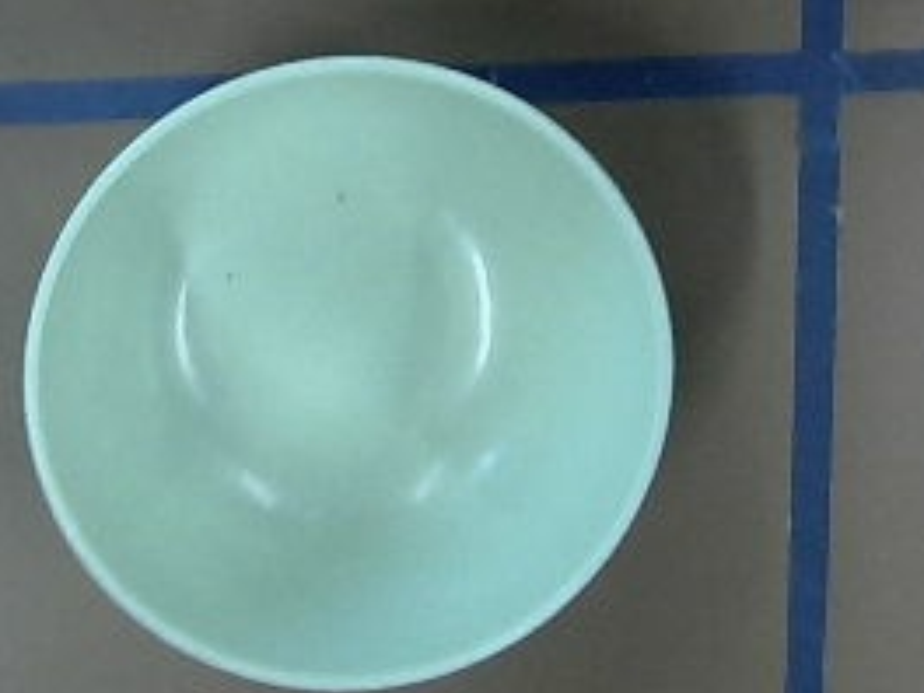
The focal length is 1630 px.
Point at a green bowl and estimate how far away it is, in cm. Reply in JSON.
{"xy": [348, 365], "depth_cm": 39.2}
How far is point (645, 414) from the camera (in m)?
0.34
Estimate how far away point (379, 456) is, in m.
0.39
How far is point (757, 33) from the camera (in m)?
0.39
